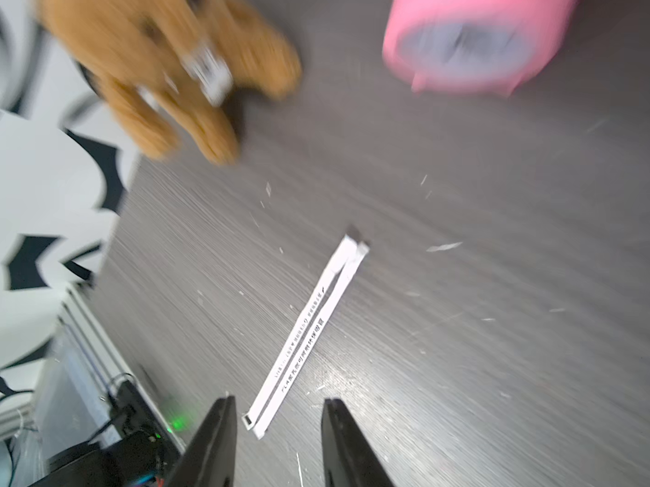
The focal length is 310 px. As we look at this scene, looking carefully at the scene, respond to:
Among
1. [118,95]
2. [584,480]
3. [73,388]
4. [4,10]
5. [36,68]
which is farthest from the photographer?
[73,388]

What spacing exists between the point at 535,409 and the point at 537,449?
2.7 centimetres

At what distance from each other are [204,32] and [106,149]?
35.6cm

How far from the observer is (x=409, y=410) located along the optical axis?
29.1cm

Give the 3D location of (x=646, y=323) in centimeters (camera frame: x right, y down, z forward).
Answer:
(20.9, 4.8, 23.6)

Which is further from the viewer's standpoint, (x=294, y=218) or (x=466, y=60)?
(x=294, y=218)

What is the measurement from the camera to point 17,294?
0.451 meters

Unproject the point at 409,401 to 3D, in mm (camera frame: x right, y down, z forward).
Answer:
(73, 131, 291)

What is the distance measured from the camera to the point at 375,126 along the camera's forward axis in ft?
1.010

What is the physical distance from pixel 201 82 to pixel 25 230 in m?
0.397

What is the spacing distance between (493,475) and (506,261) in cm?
15.7

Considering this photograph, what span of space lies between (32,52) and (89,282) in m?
0.375

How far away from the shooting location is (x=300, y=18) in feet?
1.128

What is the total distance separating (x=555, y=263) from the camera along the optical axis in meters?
0.254

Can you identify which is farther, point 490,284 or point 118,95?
point 490,284

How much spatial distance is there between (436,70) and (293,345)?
0.272 meters

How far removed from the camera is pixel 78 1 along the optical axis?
0.174 meters

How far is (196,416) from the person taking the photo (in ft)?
1.282

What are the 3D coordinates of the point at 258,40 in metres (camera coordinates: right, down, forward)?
(-0.067, -0.188, 0.296)

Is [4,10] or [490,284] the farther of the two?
[4,10]

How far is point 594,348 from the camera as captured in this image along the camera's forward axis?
0.246 meters

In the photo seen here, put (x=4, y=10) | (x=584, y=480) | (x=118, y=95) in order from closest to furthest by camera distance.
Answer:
(x=118, y=95), (x=584, y=480), (x=4, y=10)

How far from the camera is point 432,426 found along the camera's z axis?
28.4 centimetres
